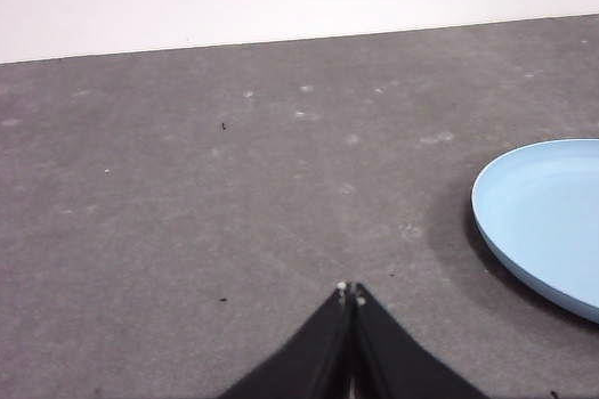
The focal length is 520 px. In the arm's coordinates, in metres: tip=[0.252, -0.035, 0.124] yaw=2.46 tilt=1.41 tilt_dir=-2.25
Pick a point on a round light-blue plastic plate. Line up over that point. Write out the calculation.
Round light-blue plastic plate: pixel (597, 221)
Where the gripper would land: below the image
Offset right in the image ≈ 0.164 m
Offset up in the image ≈ 0.193 m
Image right, in the arm's axes = (cos(yaw), sin(yaw)) = (cos(2.46), sin(2.46)) = (-0.777, 0.630)
Image up, in the arm's axes = (-sin(yaw), cos(yaw)) = (-0.630, -0.777)
Move = offset right * image right + offset up * image up = 0.164 * (-0.777, 0.630) + 0.193 * (-0.630, -0.777) = (-0.249, -0.047) m
Goal = tip + move = (0.252, -0.035) + (-0.249, -0.047) = (0.003, -0.082) m
Distance to move = sqrt((-0.249)^2 + (-0.047)^2) = 0.253 m
Lined up already (within 0.02 m)? 0.253 >= 0.02, so no
